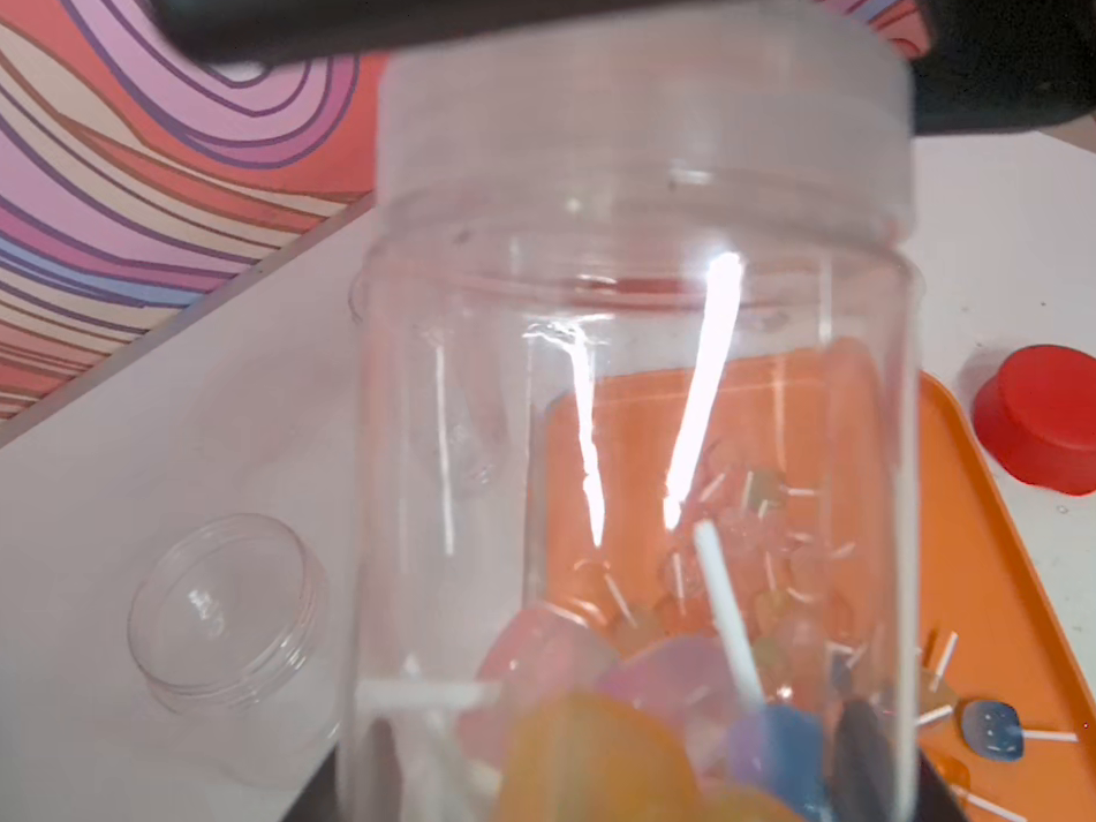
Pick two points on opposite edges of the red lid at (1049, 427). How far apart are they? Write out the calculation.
Actual size ≈ 7.2 cm
Endpoints: (1027, 484), (1081, 352)
Size in the image = √((1081 - 1027)² + (484 - 352)²) = 143 px
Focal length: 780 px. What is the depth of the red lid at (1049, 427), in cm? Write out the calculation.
Distance from the camera = focal length · actual size / size in the image = 780 · 7.2 / 143 = 39.3 cm
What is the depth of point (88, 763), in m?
0.33
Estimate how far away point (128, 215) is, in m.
0.48
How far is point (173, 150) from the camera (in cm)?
48.4
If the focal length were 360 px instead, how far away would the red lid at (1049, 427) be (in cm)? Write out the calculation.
Distance from the camera = focal length · actual size / size in the image = 360 · 7.2 / 143 = 18.1 cm
